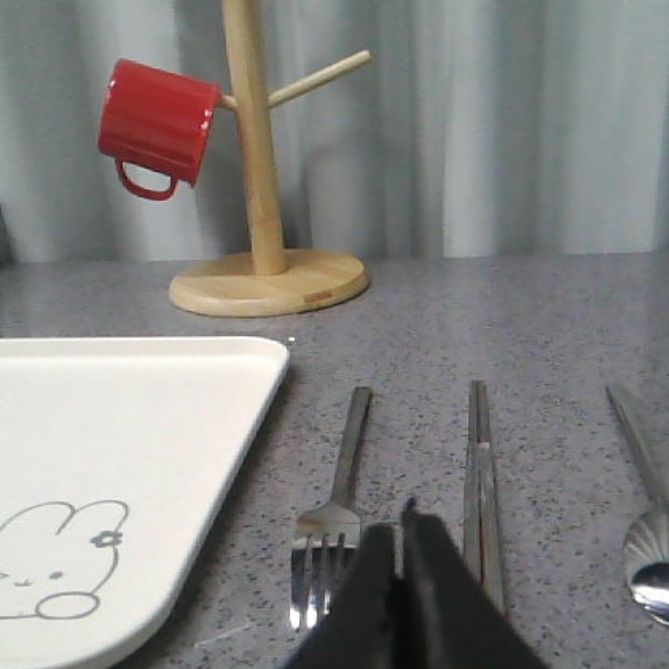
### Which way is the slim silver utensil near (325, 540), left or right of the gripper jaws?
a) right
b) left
b) left

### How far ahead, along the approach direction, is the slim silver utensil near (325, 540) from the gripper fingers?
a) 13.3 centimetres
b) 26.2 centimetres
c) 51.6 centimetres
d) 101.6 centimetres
a) 13.3 centimetres

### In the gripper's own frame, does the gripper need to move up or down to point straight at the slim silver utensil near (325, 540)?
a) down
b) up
a) down

